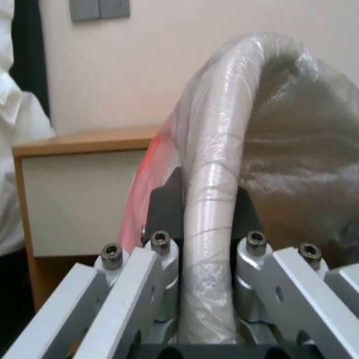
Distance (the pink-tinted garbage bag near <321, 150>, the surface at <38, 40>):
78.4 cm.
front-most of the surface at <13, 250>, the pink-tinted garbage bag near <321, 150>:
The pink-tinted garbage bag near <321, 150>.
depth at the surface at <151, 26>:
70.3 cm.
measured depth of the surface at <91, 229>:
45.0 cm.
the surface at <137, 101> depth:
73.7 cm.
the surface at <148, 25> depth:
70.2 cm.
greater camera distance (the surface at <38, 40>, the surface at <273, 71>):
The surface at <38, 40>.
the surface at <13, 250> / the surface at <273, 71> distance:
54.8 cm.
